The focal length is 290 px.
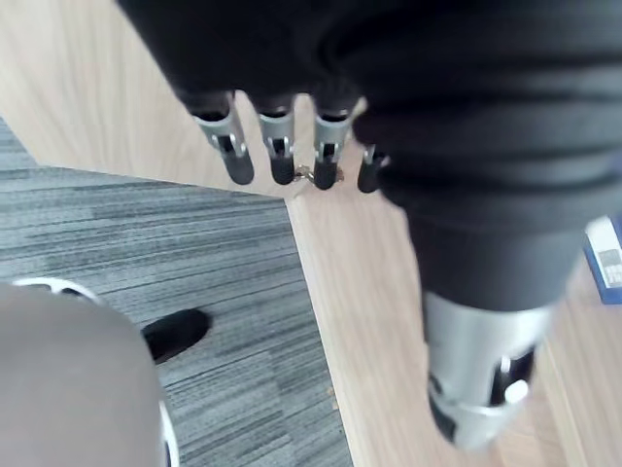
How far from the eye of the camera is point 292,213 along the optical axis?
2.204ft

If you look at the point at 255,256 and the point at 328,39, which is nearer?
the point at 328,39

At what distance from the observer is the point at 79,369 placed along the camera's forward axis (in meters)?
0.150

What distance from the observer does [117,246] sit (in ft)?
1.721

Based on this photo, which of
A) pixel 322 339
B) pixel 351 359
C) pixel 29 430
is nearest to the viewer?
pixel 29 430

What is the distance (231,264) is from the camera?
0.604m

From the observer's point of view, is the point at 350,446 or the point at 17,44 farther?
the point at 350,446

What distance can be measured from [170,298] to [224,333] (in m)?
0.118

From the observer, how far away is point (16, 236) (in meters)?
0.468

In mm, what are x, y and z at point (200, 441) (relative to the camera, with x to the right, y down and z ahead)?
(-205, 347, 511)

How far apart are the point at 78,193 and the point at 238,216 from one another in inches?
10.90

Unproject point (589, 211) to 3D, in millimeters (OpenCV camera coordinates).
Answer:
(30, -3, 32)

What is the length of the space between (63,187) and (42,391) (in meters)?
0.519

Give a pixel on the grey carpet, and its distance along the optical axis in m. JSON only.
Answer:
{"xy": [195, 253], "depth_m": 0.579}

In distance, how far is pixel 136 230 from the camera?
0.544 m

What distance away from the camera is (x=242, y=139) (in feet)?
0.417

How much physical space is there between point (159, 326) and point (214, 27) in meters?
0.559

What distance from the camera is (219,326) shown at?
1.856 feet
